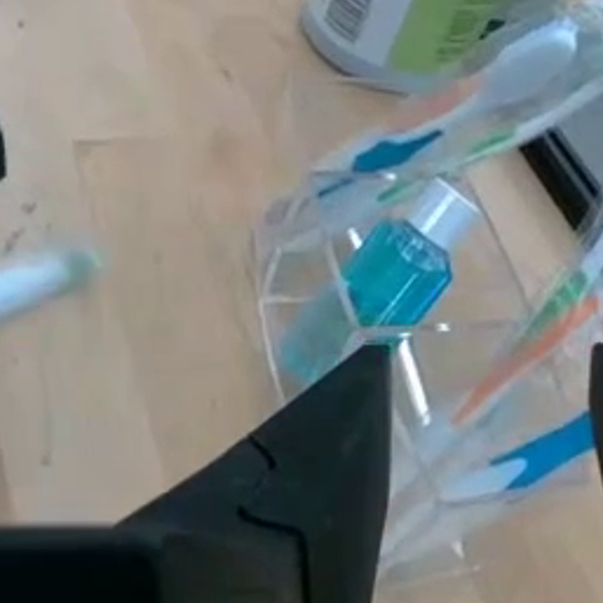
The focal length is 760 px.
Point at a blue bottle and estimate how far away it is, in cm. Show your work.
Pixel: (400, 275)
Edges: (300, 384), (465, 198)
Apparent size = √((465 - 300)² + (384 - 198)²) = 249 px
Actual size ≈ 9.4 cm
Depth = focal length · actual size / apparent size = 760 · 9.4 / 249 = 28.7 cm
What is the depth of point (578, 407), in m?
0.233
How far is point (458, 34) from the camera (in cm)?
43.5
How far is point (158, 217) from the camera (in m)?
0.329
